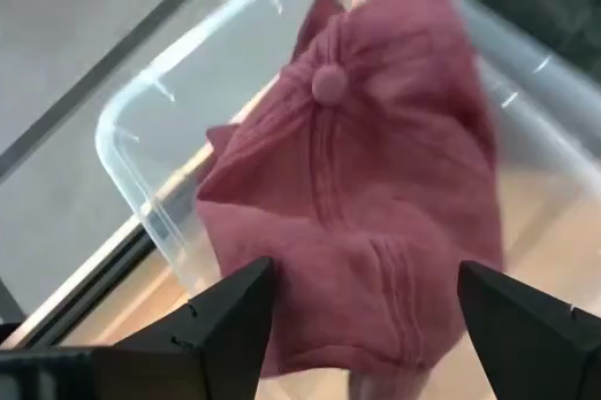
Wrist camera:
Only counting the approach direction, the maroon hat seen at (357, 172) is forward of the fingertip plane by 2.9 centimeters.
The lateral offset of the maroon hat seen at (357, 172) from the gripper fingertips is 0.3 centimeters left.
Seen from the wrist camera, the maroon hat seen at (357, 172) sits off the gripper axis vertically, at 2.3 centimeters up.
